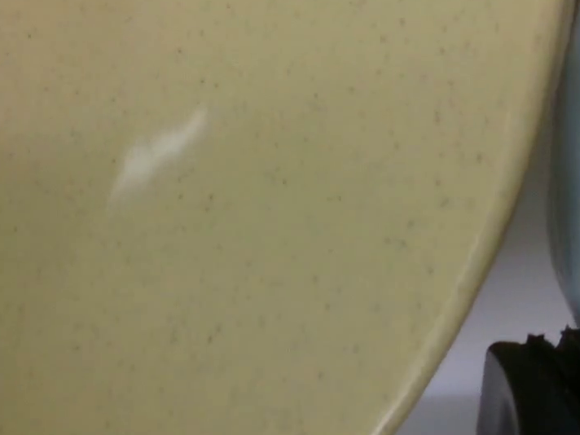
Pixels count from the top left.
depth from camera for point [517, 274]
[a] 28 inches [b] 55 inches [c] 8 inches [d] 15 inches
c
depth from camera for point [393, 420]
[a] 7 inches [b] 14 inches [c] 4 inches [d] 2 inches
c
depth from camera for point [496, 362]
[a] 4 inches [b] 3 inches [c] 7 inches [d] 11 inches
a
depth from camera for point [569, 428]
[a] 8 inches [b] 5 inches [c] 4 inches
c
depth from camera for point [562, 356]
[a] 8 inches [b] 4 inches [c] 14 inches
b
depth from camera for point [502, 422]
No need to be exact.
4 inches
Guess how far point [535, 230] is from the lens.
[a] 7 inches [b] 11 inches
a
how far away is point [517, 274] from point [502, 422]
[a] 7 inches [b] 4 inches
b
